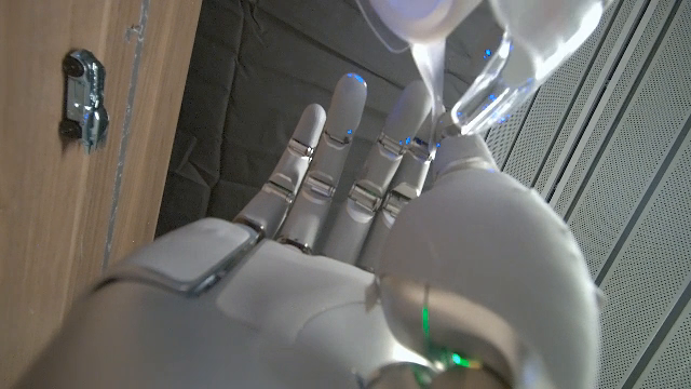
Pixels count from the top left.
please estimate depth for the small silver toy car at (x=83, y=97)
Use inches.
Roughly 7.5 inches.
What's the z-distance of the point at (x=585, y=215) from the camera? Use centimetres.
I'd say 110.0 centimetres.
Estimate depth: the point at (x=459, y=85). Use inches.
It's about 30.6 inches away.
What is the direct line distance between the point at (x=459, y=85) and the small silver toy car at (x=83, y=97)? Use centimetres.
About 86.1 centimetres apart.
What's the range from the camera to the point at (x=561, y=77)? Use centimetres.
I'd estimate 126.9 centimetres.
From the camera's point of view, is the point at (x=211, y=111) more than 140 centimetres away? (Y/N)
N
